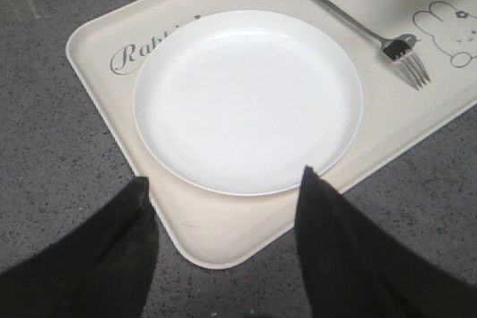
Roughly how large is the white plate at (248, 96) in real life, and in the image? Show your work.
Real size ≈ 18.2 cm
Opposite edges: (134, 102), (362, 102)
Apparent size = 362 − 134 = 228 px
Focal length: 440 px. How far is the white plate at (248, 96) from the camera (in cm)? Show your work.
Distance from the camera = focal length × real size ÷ apparent size = 440 × 18.2 ÷ 228 = 35.1 cm
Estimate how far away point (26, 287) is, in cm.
6.7
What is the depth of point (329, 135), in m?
0.342
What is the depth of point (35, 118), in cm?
37.0
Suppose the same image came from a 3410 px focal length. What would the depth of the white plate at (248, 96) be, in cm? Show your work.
Distance from the camera = focal length × real size ÷ apparent size = 3410 × 18.2 ÷ 228 = 272.2 cm
